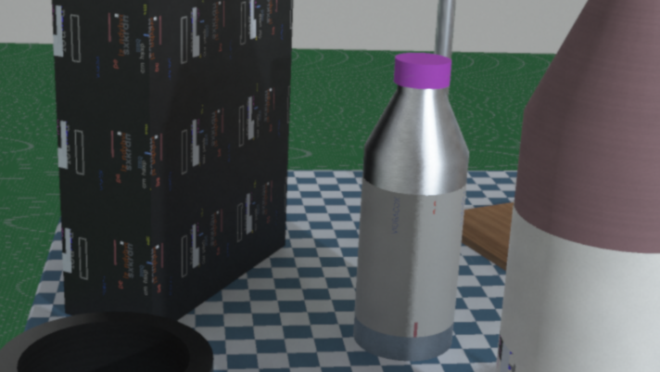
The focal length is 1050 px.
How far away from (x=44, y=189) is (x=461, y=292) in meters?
2.355

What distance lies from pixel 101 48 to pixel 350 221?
0.285 m

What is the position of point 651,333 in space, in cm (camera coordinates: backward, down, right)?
(-36.1, 5.1, 11.1)

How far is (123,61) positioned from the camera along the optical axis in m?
0.550

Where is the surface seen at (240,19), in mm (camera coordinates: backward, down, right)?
(-620, -99, -53)

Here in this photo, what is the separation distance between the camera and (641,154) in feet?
1.116

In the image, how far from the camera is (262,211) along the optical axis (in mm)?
692

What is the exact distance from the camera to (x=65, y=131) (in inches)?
22.87

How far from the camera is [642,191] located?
0.344 m

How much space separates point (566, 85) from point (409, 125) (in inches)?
7.77

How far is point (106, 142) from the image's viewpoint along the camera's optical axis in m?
0.571

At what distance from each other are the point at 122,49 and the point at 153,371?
0.547ft

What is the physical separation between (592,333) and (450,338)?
238 millimetres

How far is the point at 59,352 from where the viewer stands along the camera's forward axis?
1.651ft

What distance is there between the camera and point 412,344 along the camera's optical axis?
1.905 ft

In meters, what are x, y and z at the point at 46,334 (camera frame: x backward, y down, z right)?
(-0.495, 0.070, -0.133)

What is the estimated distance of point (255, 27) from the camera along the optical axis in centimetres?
63.8

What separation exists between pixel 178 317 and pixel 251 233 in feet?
0.292
